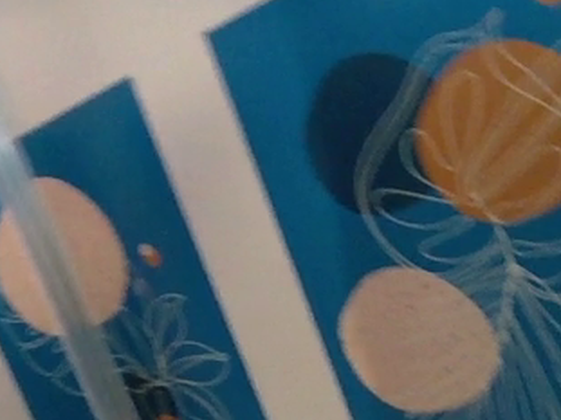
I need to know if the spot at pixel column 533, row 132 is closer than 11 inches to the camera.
Nope
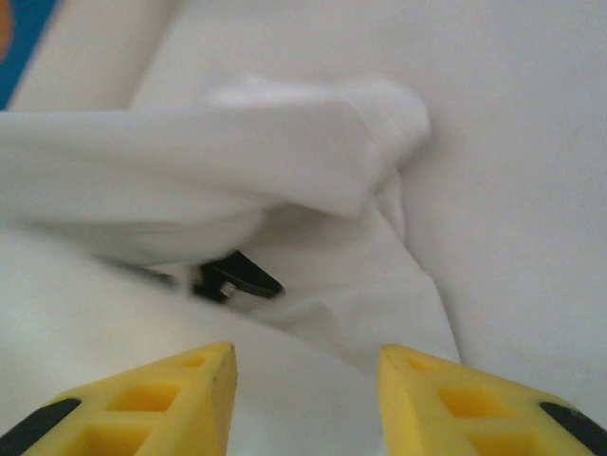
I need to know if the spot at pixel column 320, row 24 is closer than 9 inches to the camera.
Nope
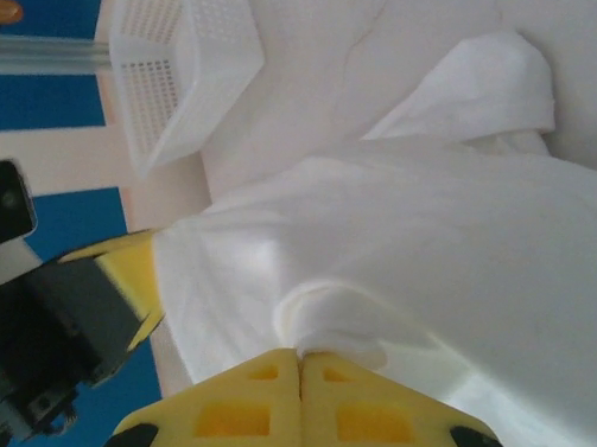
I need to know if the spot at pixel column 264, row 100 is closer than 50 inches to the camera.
Yep
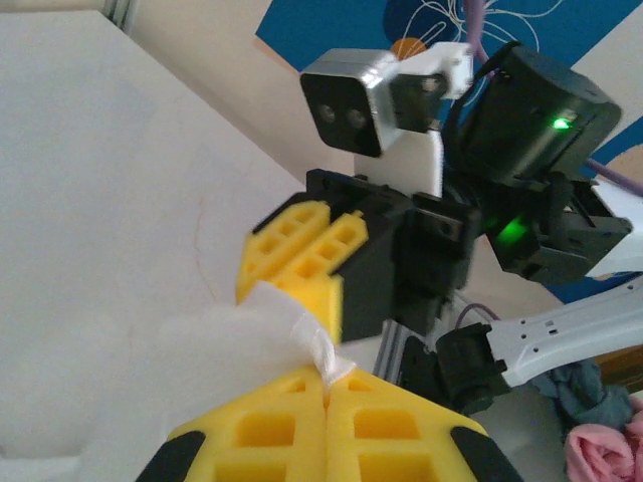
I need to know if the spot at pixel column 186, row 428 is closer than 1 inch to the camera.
Nope
